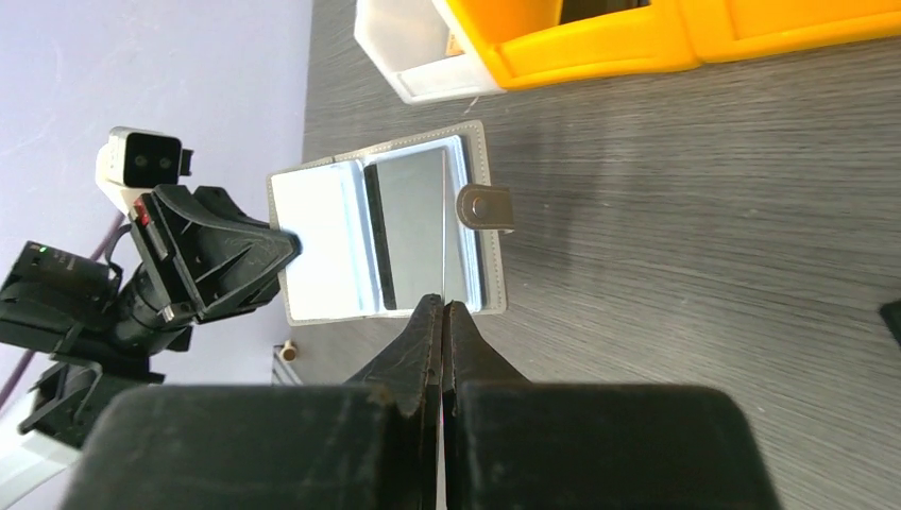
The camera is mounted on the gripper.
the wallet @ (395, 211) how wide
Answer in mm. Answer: Probably around 99 millimetres.
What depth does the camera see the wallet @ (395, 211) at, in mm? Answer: I'd estimate 262 millimetres.
